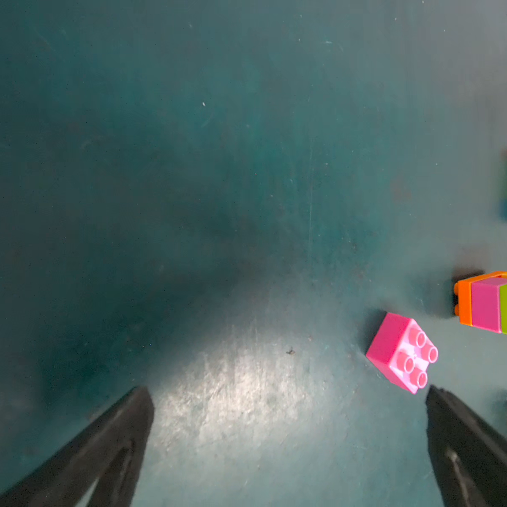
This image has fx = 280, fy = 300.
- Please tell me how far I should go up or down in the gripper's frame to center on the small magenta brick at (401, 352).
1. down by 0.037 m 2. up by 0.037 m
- 1
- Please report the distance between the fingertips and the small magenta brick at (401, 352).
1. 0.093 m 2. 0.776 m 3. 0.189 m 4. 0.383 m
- 1
